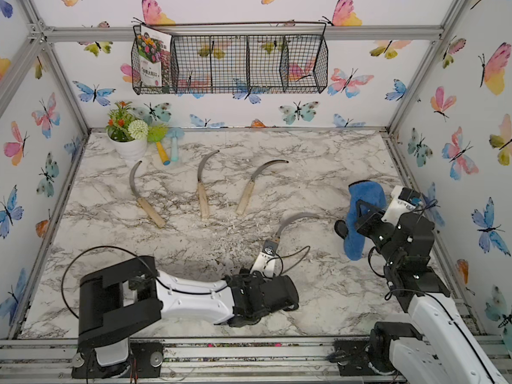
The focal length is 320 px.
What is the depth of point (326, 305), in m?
0.833
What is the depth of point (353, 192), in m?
0.828
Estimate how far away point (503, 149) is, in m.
0.771
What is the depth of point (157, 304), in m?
0.451
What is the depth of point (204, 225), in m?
0.975
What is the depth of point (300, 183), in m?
1.078
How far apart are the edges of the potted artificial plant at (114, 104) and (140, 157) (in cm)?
19.2
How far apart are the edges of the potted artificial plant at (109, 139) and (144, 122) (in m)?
0.159
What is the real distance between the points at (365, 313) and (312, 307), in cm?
13.4
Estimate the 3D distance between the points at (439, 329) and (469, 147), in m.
0.580
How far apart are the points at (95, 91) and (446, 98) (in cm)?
113.9
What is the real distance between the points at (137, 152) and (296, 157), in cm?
55.7
